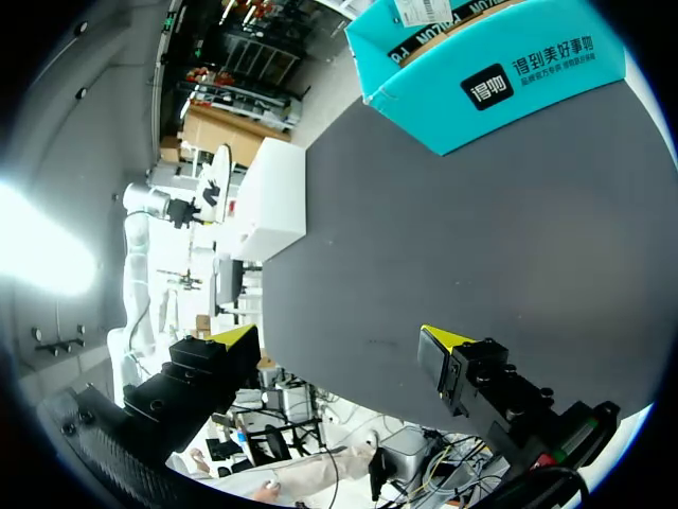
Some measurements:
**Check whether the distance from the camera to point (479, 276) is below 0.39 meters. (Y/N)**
Y

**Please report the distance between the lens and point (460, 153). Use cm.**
26.9 centimeters

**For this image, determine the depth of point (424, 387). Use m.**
0.270 meters

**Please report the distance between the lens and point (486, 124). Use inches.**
8.4 inches

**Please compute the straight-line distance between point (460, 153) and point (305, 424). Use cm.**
222.4 centimeters

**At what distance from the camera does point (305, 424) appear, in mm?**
1575 millimeters

